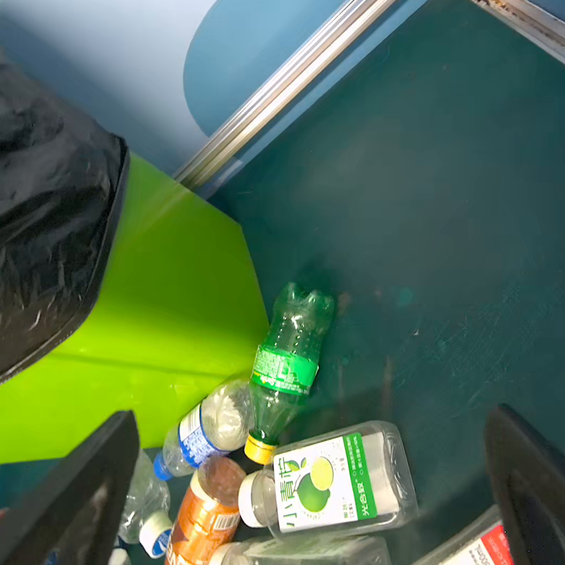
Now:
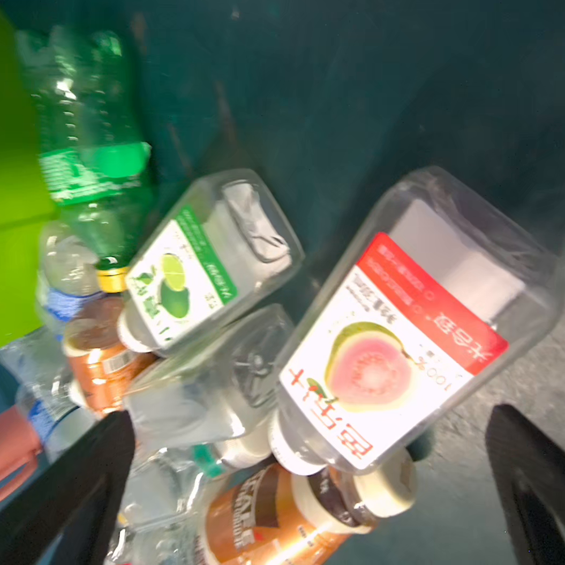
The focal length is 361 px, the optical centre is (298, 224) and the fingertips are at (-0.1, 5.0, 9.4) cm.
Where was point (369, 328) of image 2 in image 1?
out of view
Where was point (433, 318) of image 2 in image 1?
out of view
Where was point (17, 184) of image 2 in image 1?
[217, 351]
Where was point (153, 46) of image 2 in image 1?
[349, 315]
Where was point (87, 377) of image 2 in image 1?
[189, 520]
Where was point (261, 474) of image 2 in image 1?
out of view
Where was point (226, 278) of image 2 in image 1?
[369, 499]
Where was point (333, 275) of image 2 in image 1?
[456, 538]
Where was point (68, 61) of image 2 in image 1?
[311, 308]
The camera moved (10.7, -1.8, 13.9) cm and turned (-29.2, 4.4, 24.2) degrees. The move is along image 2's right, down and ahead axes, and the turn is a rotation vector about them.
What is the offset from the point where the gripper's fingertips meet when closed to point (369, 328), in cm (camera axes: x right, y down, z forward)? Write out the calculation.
Same point in image 1: out of view, so can't triangulate
Depth by eye ≈ 13.3 cm
Right of the camera ≈ 2.6 cm
Down from the camera ≈ 3.6 cm
Offset = (right, down, depth) - fingertips = (2.6, 3.6, 13.3) - (-0.1, 5.0, 9.4) = (2.7, -1.4, 3.9) cm
If I closed now, would that point be between the fingertips? no
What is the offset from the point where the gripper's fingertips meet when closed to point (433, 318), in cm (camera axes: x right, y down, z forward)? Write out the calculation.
Same point in image 1: out of view, so can't triangulate
Depth by eye ≈ 11.9 cm
Right of the camera ≈ 4.4 cm
Down from the camera ≈ 2.9 cm
Offset = (right, down, depth) - fingertips = (4.4, 2.9, 11.9) - (-0.1, 5.0, 9.4) = (4.5, -2.1, 2.5) cm
If I closed now, would that point be between the fingertips? no
